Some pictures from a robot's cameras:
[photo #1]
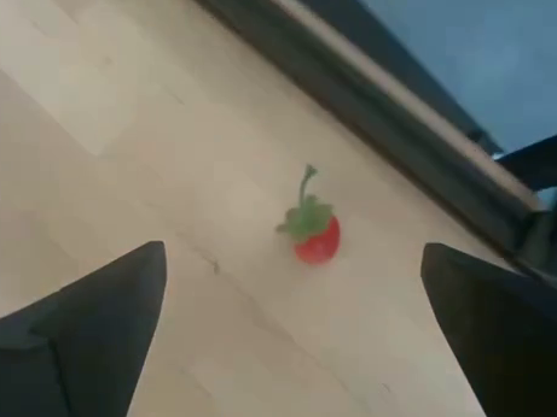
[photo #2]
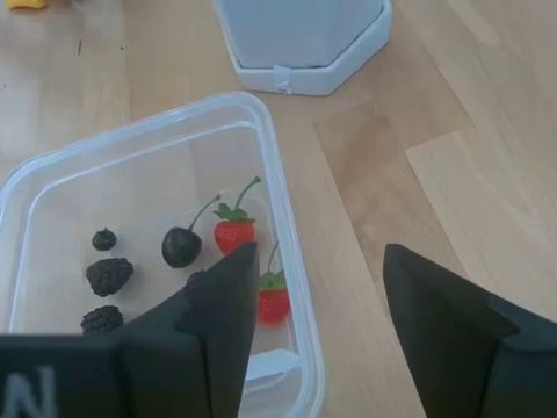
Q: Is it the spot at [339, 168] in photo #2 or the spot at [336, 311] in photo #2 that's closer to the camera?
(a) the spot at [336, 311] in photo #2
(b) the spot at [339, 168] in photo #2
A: (a)
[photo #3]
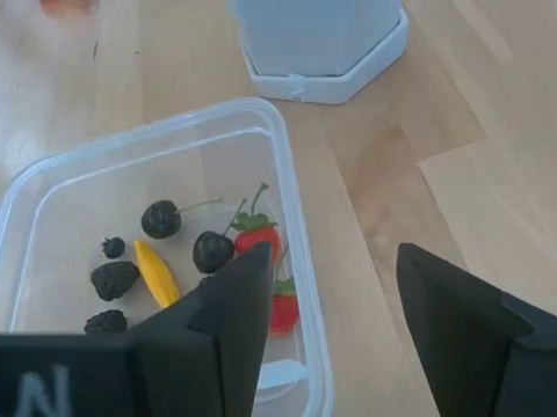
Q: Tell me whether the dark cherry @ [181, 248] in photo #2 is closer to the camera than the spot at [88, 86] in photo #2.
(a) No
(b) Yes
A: (b)
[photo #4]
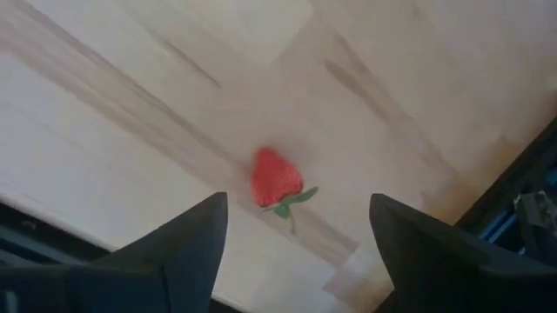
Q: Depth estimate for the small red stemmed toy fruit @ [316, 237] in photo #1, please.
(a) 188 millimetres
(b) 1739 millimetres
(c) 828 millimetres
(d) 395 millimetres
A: (a)
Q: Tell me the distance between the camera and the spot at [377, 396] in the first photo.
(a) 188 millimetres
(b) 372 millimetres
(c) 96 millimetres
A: (a)
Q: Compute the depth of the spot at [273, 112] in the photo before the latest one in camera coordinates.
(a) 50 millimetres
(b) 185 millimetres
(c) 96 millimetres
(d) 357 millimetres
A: (b)
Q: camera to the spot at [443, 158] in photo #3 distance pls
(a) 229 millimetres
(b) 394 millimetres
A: (a)
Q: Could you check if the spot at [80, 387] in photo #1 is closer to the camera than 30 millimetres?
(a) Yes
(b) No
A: (b)
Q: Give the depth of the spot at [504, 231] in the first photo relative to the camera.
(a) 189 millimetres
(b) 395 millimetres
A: (a)
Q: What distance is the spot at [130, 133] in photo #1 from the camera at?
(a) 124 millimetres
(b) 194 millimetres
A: (b)
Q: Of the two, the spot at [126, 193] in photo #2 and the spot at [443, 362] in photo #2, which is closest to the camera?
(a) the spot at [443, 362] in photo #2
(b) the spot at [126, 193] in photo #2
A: (a)
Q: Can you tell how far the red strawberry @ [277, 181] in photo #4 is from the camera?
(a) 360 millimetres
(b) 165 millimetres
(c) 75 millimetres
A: (b)
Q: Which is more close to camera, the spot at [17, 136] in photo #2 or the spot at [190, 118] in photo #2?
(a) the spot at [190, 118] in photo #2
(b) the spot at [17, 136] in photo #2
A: (a)
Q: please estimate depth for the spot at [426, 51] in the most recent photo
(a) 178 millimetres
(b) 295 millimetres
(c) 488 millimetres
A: (a)
